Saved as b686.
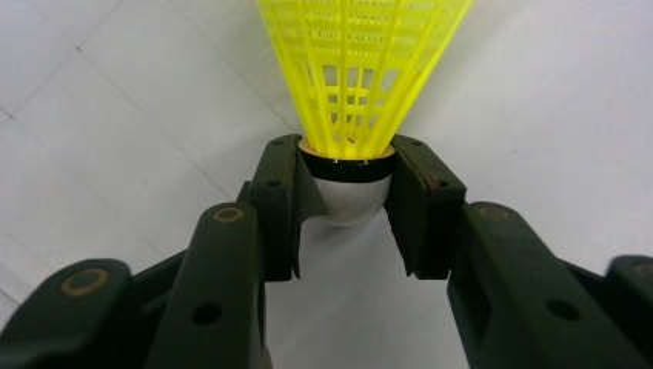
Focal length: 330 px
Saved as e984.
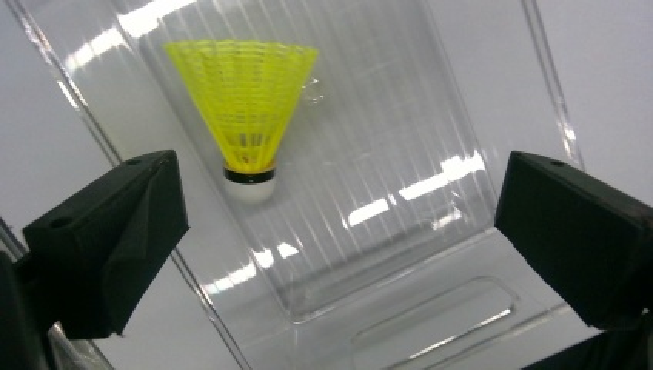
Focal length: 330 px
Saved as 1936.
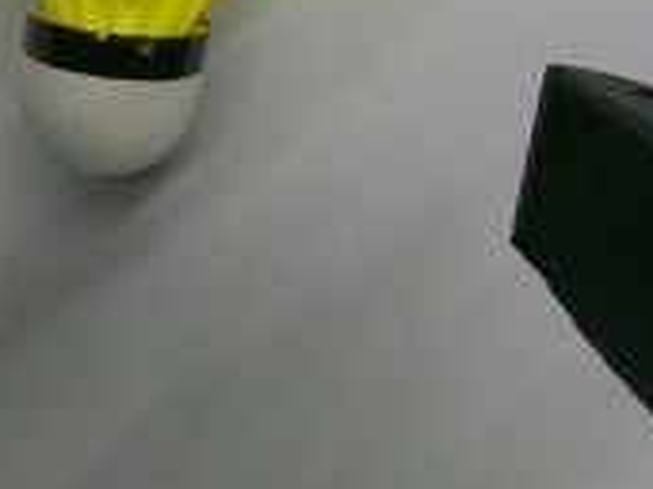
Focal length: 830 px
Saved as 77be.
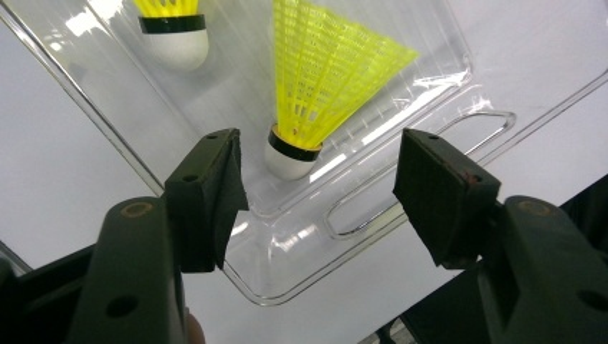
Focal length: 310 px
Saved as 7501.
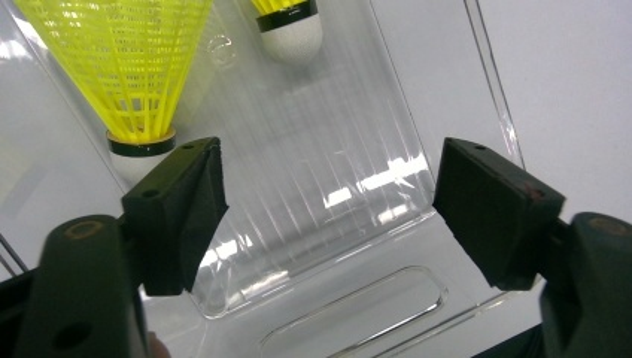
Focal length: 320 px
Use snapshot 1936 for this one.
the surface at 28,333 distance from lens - 133 mm.
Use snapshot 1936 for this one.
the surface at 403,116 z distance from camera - 148 mm.
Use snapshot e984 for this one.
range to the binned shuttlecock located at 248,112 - 145 mm.
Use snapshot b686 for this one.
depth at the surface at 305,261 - 113 mm.
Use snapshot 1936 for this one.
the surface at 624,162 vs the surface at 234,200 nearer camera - The surface at 624,162.
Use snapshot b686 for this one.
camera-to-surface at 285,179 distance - 75 mm.
